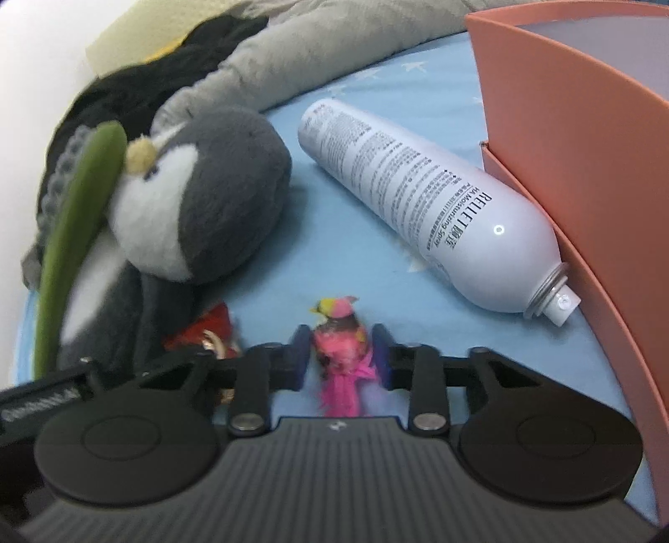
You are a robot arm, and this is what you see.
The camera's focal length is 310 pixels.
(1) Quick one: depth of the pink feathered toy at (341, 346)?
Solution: ~13.5 centimeters.
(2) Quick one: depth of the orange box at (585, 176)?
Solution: ~9.1 centimeters.
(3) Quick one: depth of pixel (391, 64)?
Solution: ~33.7 centimeters.
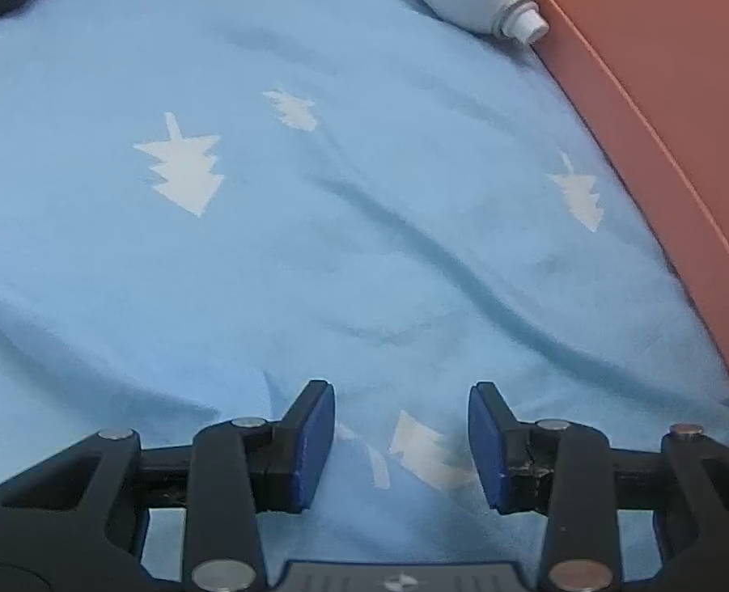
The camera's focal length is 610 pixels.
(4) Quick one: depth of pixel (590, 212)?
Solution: ~25.5 centimeters.
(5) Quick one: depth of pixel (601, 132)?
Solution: ~27.6 centimeters.
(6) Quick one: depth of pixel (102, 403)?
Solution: ~16.1 centimeters.
